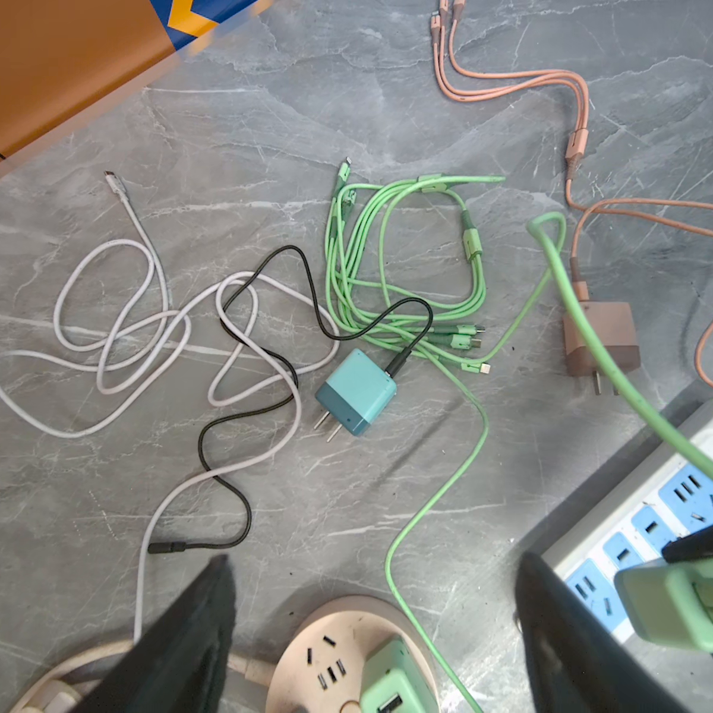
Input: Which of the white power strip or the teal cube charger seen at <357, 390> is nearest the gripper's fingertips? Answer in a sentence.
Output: It's the teal cube charger.
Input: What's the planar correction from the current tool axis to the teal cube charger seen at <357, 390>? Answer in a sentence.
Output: It's 1.1 cm to the left and 5.9 cm down in the gripper's frame.
